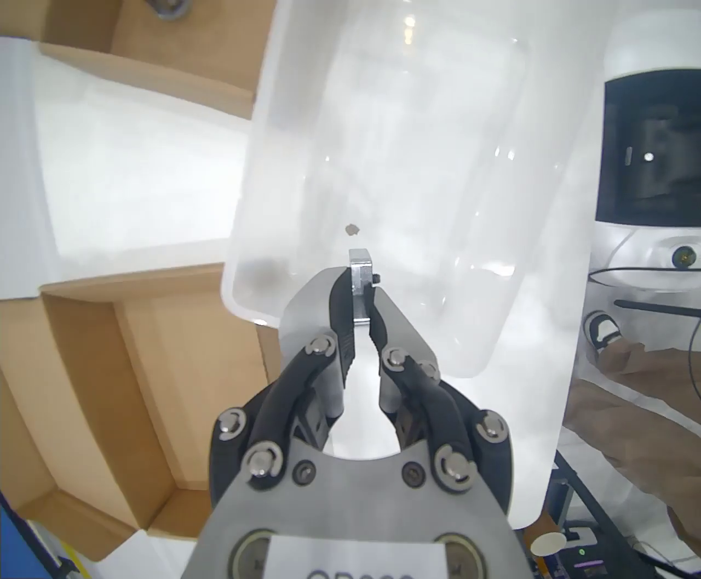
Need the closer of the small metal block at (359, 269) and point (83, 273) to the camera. Should be the small metal block at (359, 269).
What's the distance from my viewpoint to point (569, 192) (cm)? It's about 23.2 centimetres away.
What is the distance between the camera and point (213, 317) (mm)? That's 297 millimetres.
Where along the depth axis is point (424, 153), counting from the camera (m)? Somewhere near 0.242 metres.
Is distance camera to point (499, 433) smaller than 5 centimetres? no
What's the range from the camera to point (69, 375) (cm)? It's 25.6 centimetres away.
